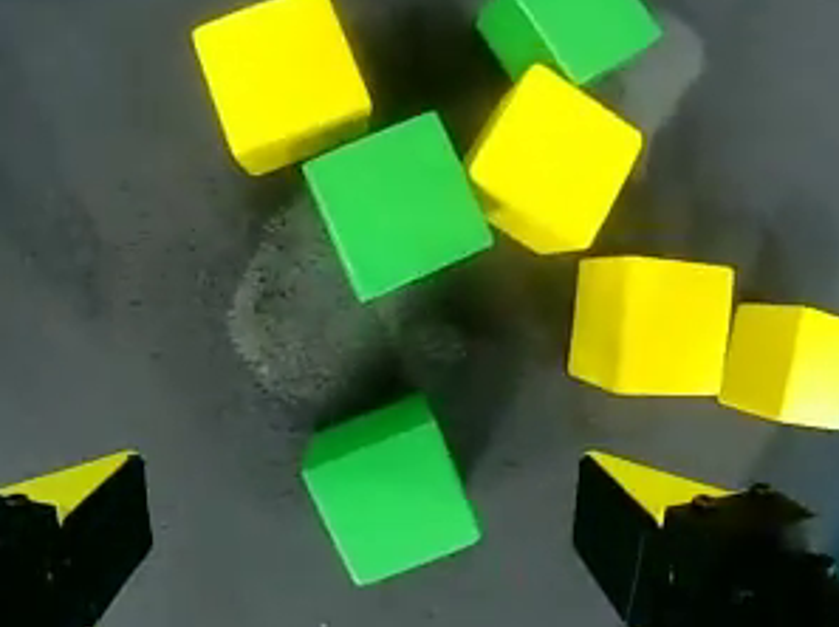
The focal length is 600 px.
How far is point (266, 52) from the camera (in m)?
0.114
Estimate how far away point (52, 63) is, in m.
0.139
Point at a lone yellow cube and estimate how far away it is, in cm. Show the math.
Position in the image: (283, 77)
Endpoints: (213, 107), (355, 53)
Size in the image = sqrt((355 - 213)^2 + (107 - 53)^2) = 152 px
Real size ≈ 3.1 cm
Depth = focal length * real size / size in the image = 600 * 3.1 / 152 = 12.2 cm
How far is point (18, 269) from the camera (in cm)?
13.8
